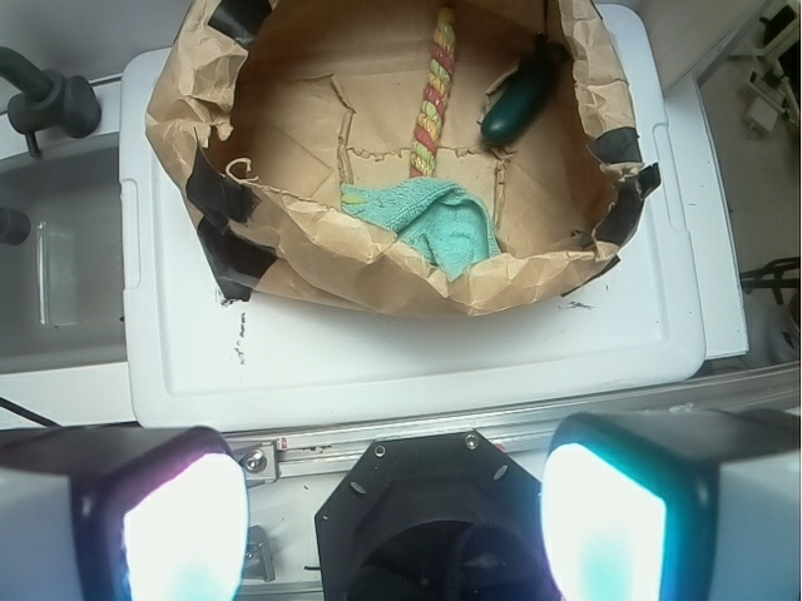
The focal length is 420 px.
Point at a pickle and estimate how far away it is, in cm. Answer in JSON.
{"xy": [519, 104], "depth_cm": 27.6}
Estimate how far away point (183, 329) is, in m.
0.288
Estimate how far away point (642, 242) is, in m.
0.288
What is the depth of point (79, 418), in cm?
30.4
